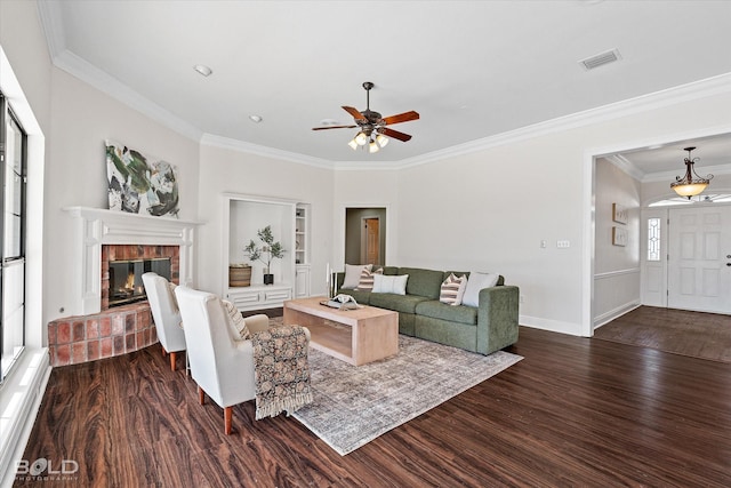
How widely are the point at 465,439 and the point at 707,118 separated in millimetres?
4295

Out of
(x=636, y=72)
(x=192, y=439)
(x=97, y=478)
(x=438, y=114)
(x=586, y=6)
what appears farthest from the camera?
(x=438, y=114)

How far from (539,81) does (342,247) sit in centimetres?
470

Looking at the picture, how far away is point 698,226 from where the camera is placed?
6.62m

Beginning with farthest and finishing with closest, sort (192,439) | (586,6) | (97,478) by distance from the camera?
(586,6) → (192,439) → (97,478)

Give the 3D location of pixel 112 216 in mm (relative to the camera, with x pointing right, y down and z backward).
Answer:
(-2786, -302, -3713)

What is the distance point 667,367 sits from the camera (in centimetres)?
345

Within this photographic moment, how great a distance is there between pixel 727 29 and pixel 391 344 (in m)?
3.97

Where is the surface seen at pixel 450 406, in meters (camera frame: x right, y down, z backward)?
(0.65, 1.24, -2.57)

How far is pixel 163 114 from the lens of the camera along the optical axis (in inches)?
181

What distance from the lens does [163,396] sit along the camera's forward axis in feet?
8.87

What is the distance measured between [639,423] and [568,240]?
2.85 m

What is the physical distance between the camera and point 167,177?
467 cm

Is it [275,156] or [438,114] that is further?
[275,156]

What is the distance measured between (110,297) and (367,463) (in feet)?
11.9

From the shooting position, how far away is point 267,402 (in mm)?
2248

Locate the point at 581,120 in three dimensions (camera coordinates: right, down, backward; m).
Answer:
(2.92, -1.66, -4.54)

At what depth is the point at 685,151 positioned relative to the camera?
5461mm

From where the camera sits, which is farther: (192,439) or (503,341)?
(503,341)

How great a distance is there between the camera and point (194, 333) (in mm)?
2299

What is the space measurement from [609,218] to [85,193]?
736 cm

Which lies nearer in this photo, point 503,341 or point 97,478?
point 97,478

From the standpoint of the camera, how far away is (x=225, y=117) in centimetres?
479
